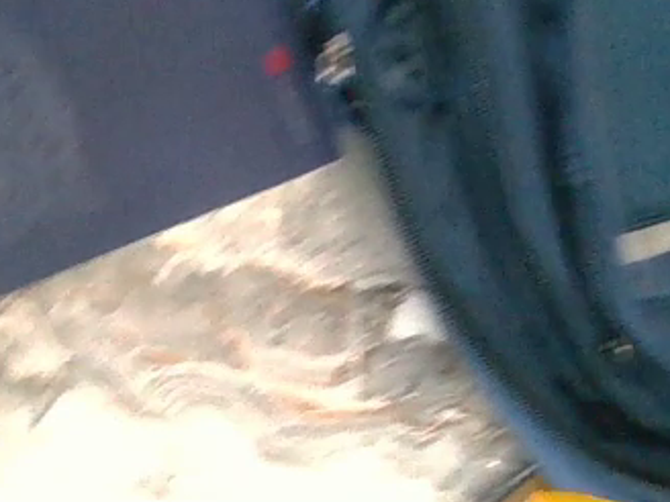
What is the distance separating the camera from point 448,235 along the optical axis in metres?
0.254

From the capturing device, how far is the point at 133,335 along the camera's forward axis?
24.5 centimetres

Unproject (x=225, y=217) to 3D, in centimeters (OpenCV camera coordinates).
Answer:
(-3.6, -1.1, 26.0)

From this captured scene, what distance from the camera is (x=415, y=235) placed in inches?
9.93

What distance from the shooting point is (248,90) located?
0.823ft

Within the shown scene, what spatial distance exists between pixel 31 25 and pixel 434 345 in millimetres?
173

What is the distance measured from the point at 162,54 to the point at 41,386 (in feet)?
0.353

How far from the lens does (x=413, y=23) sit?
249 millimetres

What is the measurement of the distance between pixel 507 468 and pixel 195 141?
0.547 ft

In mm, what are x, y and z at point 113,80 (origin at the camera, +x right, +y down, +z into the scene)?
(-67, -51, 234)

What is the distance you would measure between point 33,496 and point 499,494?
0.166 metres

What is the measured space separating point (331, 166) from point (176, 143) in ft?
0.197

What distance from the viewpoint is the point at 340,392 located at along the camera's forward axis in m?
0.277

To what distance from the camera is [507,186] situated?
0.260 m

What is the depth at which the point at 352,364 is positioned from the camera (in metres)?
0.279

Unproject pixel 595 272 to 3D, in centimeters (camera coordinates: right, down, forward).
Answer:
(8.0, 0.7, 26.1)

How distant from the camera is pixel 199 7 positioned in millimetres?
245

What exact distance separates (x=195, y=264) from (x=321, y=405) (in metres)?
0.065
